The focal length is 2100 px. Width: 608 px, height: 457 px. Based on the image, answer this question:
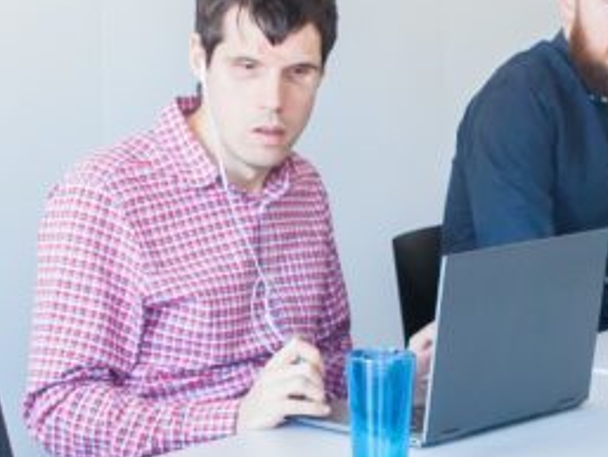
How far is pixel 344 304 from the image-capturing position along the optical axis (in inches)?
123

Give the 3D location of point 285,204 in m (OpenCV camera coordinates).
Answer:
(-0.03, -0.03, 2.97)

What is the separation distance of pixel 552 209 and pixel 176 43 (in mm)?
1310

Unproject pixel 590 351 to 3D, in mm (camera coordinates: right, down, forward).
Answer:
(357, 155, 2658)

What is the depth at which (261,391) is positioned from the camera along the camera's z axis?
2537 mm

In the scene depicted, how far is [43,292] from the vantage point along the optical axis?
9.01 ft

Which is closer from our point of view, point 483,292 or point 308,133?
point 483,292

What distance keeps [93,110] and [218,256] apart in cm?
159

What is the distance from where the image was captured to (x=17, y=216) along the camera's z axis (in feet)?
14.0

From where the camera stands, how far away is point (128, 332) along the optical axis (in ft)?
9.13

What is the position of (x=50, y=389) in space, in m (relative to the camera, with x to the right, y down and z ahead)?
(-0.33, 0.21, 2.71)

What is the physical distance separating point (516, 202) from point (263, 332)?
2.16ft

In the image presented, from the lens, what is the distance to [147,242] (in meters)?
2.77

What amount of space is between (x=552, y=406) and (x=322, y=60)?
594 mm

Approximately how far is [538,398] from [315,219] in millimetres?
576

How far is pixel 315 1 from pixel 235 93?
0.54ft

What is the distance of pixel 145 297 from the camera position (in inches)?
109

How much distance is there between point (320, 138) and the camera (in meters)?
4.86

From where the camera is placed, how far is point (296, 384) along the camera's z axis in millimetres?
2505
